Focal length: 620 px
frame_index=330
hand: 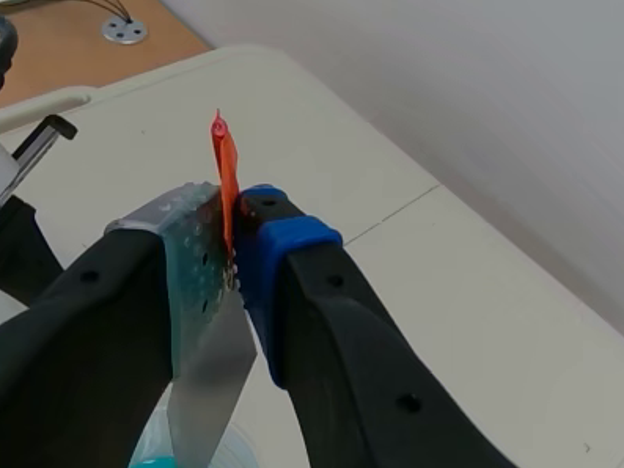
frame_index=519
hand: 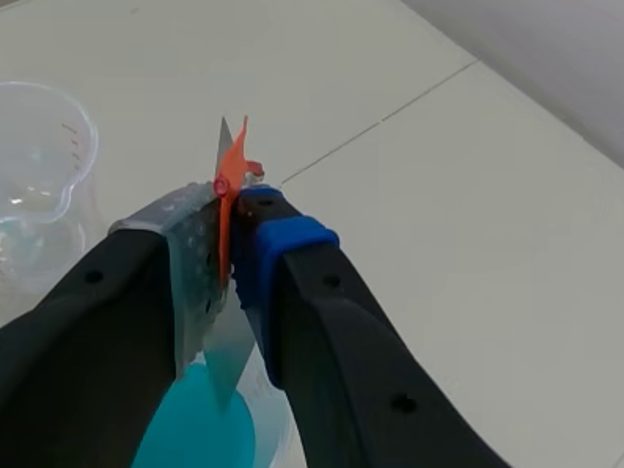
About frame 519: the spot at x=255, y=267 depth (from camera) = 10.8 centimeters
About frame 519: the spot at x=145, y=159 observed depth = 40.7 centimeters
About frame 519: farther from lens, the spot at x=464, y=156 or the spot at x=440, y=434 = the spot at x=464, y=156
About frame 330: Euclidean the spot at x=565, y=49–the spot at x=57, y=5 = 80.1 centimeters
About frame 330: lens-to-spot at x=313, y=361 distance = 8.6 centimeters
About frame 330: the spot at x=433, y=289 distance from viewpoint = 51.4 centimeters
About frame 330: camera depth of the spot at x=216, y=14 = 95.0 centimeters
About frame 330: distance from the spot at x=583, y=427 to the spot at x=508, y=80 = 35.4 centimeters
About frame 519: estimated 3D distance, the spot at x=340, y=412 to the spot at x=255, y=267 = 4.2 centimeters
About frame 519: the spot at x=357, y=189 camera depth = 42.2 centimeters
